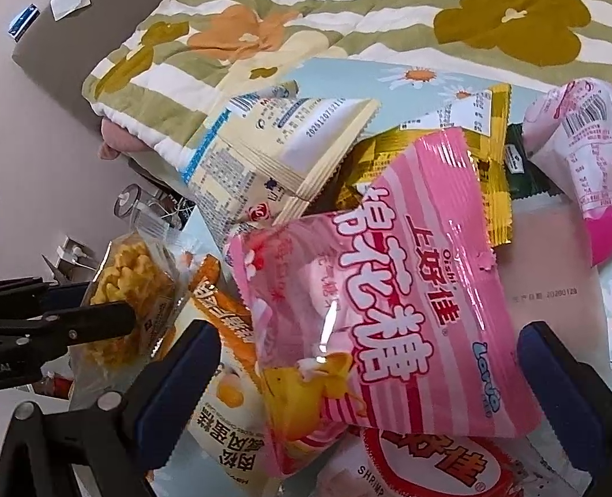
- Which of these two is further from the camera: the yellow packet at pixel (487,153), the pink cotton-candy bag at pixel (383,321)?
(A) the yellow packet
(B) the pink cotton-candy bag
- A
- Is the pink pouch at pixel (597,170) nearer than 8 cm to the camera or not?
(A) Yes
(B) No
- B
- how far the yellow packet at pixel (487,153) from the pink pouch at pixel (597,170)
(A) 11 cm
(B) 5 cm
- B
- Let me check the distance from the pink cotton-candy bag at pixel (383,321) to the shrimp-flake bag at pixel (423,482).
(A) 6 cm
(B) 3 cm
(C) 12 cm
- A
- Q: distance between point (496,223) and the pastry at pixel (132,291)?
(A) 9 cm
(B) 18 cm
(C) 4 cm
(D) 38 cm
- B
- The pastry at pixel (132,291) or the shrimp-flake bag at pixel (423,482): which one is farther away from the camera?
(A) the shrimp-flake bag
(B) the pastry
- B
